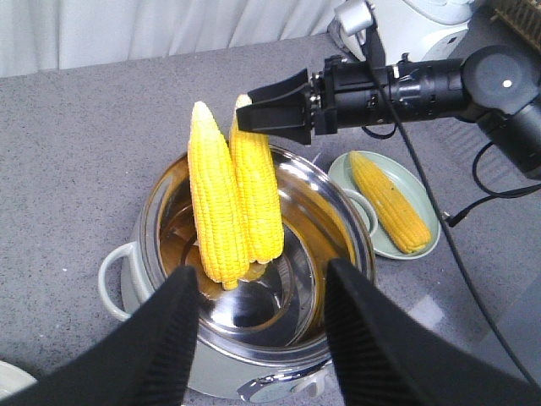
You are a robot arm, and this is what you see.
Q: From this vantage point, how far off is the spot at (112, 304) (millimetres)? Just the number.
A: 334
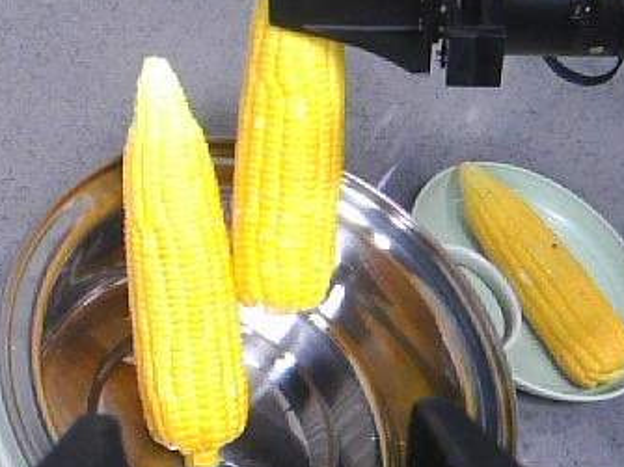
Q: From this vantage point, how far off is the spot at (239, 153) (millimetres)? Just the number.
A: 423
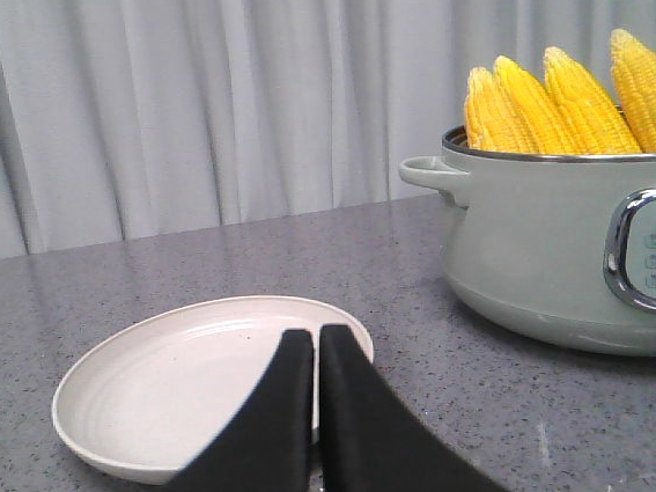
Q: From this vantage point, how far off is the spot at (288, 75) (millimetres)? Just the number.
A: 765
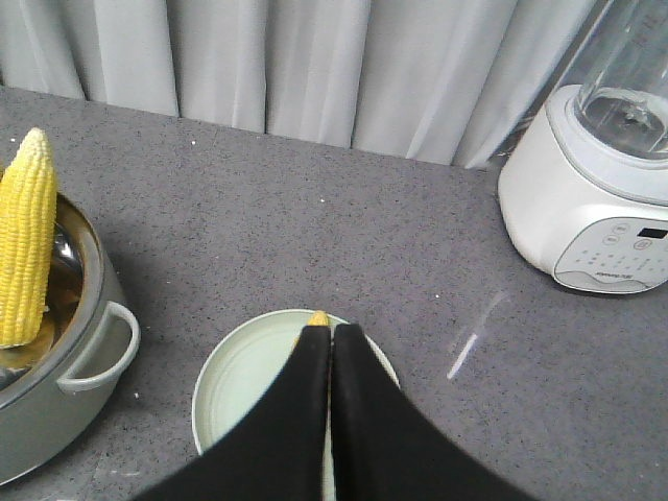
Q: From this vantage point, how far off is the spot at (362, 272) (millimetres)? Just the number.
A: 632
